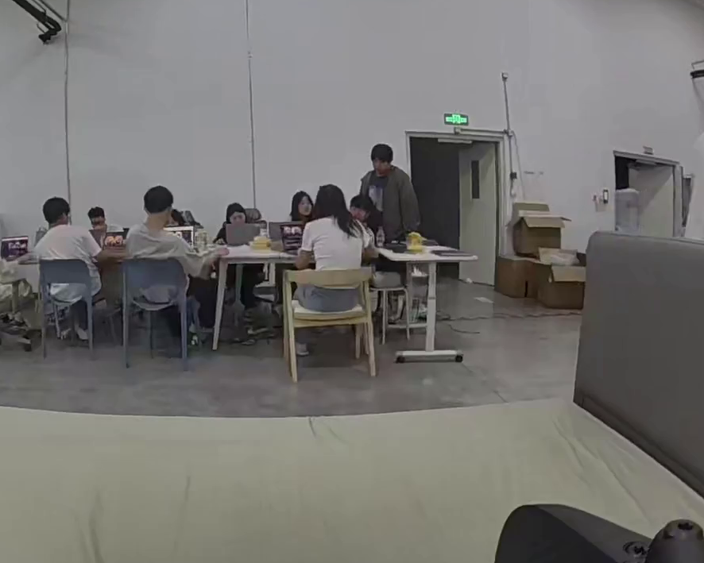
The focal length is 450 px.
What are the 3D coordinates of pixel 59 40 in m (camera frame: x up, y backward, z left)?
(3.396, -4.687, 3.799)

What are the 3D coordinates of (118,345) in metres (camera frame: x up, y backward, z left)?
(-0.542, -3.410, 1.938)

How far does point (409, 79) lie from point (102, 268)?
14.921ft

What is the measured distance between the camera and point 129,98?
16.534 ft

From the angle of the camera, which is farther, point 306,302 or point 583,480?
point 306,302

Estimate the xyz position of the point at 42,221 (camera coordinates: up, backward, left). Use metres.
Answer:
(0.841, -5.031, 4.094)

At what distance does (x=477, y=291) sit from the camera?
20.793ft

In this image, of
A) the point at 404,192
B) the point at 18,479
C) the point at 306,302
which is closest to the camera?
the point at 18,479

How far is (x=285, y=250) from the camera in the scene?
3.499 metres

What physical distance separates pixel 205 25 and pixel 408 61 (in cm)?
271.2

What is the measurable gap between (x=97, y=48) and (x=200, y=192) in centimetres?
250.9

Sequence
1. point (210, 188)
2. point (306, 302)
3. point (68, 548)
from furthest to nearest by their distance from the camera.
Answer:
point (210, 188)
point (306, 302)
point (68, 548)

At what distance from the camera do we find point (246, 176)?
5.525 m

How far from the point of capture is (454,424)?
116.1 cm

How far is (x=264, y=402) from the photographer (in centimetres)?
251.0

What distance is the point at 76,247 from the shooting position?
2.922m

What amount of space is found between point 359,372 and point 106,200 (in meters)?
4.221

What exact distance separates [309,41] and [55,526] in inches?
234.86

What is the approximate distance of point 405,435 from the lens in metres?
1.102

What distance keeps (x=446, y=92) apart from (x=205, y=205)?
3.575 metres

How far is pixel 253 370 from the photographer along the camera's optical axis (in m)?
3.013

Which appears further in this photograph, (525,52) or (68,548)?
(525,52)

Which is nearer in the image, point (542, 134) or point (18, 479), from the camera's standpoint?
point (18, 479)
